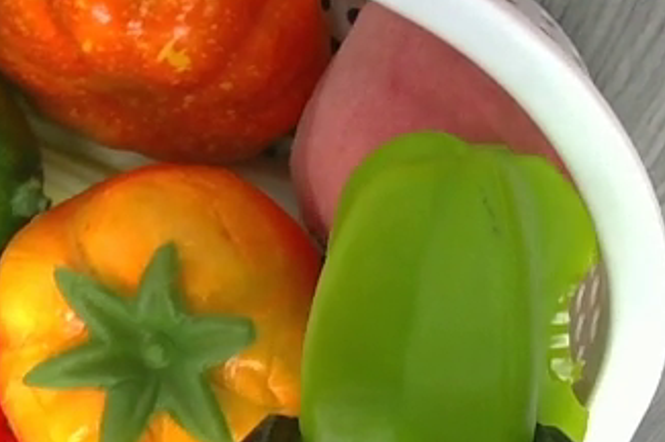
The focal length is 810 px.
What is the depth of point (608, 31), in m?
0.205
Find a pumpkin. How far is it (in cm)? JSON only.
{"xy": [160, 33], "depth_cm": 16.4}
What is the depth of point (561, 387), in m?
0.152
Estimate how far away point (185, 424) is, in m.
0.160
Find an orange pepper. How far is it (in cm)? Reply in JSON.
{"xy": [152, 299], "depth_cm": 15.8}
